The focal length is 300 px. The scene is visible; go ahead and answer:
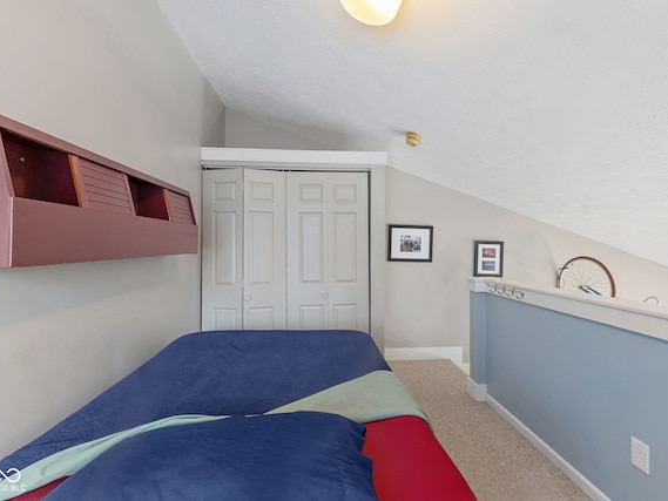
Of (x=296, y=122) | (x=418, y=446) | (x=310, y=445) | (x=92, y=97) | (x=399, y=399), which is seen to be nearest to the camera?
(x=310, y=445)

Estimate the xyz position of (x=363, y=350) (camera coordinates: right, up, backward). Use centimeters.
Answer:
(16, -52, -159)

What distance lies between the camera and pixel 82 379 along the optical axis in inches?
51.4

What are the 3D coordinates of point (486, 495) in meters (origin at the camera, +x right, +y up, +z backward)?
(0.78, -1.24, -1.50)

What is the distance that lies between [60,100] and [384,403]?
1603 mm

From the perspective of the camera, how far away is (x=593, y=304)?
1.43 metres

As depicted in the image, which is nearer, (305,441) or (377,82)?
(305,441)

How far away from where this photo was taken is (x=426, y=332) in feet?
11.2

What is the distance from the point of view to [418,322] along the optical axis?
11.1 feet

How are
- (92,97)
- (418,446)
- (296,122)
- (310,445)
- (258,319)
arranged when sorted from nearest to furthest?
(310,445) → (418,446) → (92,97) → (258,319) → (296,122)

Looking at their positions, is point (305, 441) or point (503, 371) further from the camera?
point (503, 371)

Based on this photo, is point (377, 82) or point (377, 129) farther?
point (377, 129)

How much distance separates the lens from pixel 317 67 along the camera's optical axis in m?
2.02

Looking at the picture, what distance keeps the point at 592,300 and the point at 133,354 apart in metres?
2.35

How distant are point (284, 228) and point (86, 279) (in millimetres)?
1507

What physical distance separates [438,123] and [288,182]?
4.24ft

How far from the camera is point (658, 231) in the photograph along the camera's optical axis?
2.50 meters

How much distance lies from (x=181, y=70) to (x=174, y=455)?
243cm

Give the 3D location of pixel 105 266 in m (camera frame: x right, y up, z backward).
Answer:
(-1.02, -0.07, -1.41)

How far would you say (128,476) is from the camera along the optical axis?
1.90ft

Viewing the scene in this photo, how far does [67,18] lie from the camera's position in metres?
1.20

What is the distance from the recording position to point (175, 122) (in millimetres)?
2130

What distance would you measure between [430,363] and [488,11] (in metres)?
3.04
